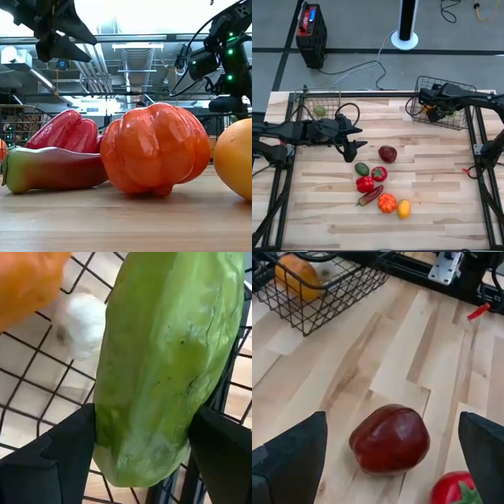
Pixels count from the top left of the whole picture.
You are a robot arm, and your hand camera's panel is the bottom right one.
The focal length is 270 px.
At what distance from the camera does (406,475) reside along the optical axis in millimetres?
318

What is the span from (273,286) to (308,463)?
1.618 feet

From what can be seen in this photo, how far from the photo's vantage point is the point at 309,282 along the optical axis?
0.442 metres

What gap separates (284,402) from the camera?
0.349m

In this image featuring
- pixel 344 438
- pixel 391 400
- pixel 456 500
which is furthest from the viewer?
pixel 391 400

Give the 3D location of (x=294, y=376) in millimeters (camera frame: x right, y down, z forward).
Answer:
(-121, -2, 378)

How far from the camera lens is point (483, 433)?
0.088m

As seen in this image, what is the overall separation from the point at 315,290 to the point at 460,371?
0.932 feet

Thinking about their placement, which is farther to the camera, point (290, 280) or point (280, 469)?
point (290, 280)

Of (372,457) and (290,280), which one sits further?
(290,280)

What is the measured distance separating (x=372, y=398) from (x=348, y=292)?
0.813ft

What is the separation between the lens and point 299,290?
443 millimetres

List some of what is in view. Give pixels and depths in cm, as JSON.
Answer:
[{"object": "dark maroon apple", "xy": [390, 439], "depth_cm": 27.1}]

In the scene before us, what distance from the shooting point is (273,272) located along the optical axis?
1.661ft

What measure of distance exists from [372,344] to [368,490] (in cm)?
23.8

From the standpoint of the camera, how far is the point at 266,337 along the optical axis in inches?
16.32

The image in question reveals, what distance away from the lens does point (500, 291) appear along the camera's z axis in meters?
0.555

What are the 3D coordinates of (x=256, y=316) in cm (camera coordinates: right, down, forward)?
(-20.6, -10.5, 44.0)
